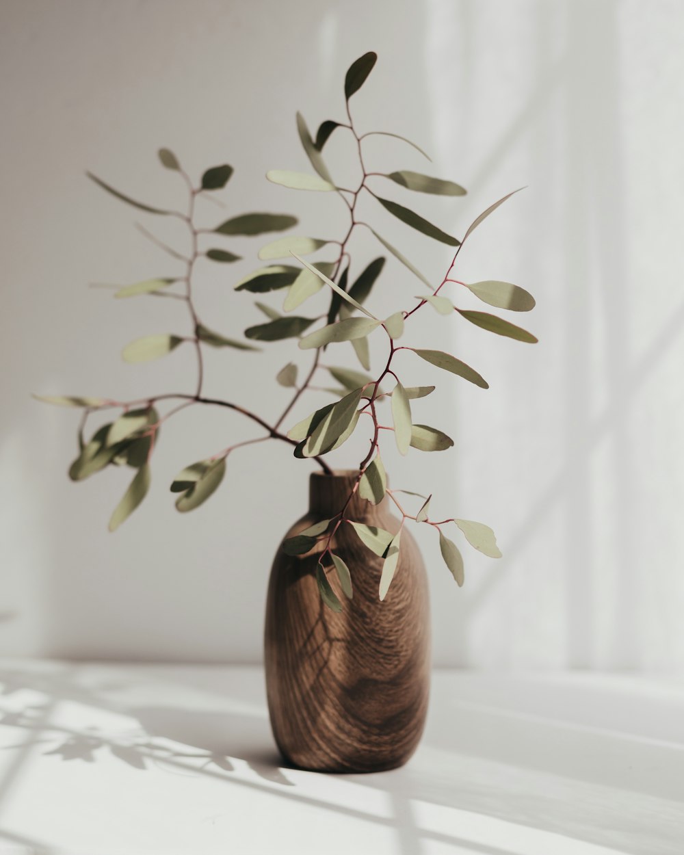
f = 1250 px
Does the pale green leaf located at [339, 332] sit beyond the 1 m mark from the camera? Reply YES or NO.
NO
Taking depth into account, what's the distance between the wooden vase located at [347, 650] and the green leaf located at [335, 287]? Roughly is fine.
0.26 m
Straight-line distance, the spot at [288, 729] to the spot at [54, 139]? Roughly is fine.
0.61 m
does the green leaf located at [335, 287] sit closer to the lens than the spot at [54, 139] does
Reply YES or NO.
YES
